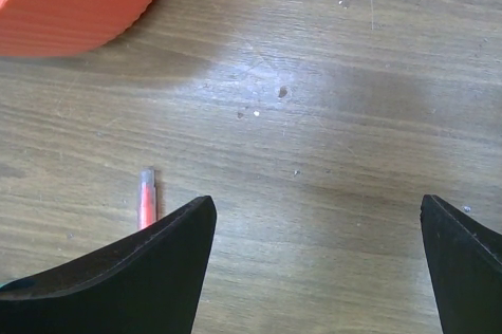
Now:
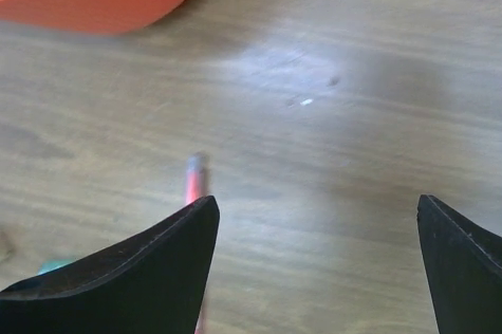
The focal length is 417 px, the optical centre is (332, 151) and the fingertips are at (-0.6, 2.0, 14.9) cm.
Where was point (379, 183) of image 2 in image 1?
[331, 190]
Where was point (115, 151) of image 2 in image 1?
[67, 168]
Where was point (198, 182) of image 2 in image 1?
[152, 196]
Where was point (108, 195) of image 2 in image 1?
[60, 212]
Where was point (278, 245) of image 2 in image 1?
[234, 256]
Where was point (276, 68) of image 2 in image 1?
[226, 81]
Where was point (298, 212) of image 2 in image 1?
[253, 222]
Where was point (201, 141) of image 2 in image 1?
[153, 154]
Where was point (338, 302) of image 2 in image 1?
[296, 310]
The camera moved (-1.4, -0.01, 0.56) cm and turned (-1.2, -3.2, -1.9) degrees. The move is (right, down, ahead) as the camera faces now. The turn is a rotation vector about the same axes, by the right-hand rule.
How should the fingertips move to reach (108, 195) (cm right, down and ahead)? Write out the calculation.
Match in image 1: (60, 212)
Lens distortion: small, but the parallax is too slight for a reliable depth
Depth by eye ≈ 25.2 cm
Right of the camera ≈ -13.7 cm
Down from the camera ≈ 2.7 cm
Offset = (right, down, depth) - fingertips = (-13.7, 2.7, 25.2) - (-0.6, 2.0, 14.9) = (-13.1, 0.7, 10.3) cm
Between the fingers? no
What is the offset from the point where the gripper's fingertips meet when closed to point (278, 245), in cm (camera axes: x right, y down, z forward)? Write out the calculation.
Match in image 1: (234, 256)
Lens distortion: small
With the camera's turn undone = (234, 256) rotated by (1.2, 3.2, 1.9) degrees = (255, 243)
Parallax in x = 255 - 278 = -23 px
Pixels from centre = 255 - 332 = -77 px
Depth = (focal length * move right - pixels from centre * move ahead) / parallax = (417 * (-1.4) - (-77) * 0.56) / (-23) = (-583.8 - (-43.12)) / (-23) = -540.68 / (-23) = 23.5 cm
Right of the camera = (x - centre x) * depth / focal length = (278 - 332) * 23.5 / 417 = -3.0 cm
Down from the camera = (y - centre y) * depth / focal length = (245 - 151) * 23.5 / 417 = 5.3 cm
Offset = (right, down, depth) - fingertips = (-3.0, 5.3, 23.5) - (-0.6, 2.0, 14.9) = (-2.4, 3.3, 8.6) cm
Between the fingers? no
